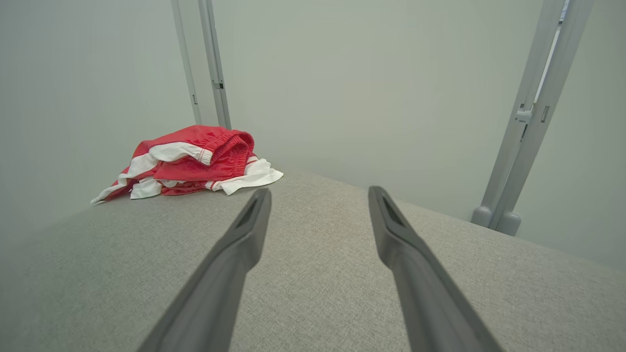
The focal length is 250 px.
- Please tell me the depth of the point at (320, 49) as seen from the camera. Give it in inches. Roughly is fine. Just the number.
= 27
- Quick one: depth of the point at (510, 220) in inches? Roughly is fine. Just the number.
= 23
- Report the depth value at the point at (345, 314). Give it in inches. Roughly is fine. Just the number.
= 9
- Please report the distance between the lens and the point at (84, 108). Give it in inches. Roughly is fine. Just the number.
= 24
- Next, the distance between the point at (345, 314) and the point at (361, 80). Give it in inches. Roughly is fine. Just the number.
= 23
- What is the depth value of the point at (361, 80) in inches? Roughly is fine. Just the number.
= 26
- How far back from the lens is the point at (38, 82) in inches? Roughly is fine. Just the number.
= 20
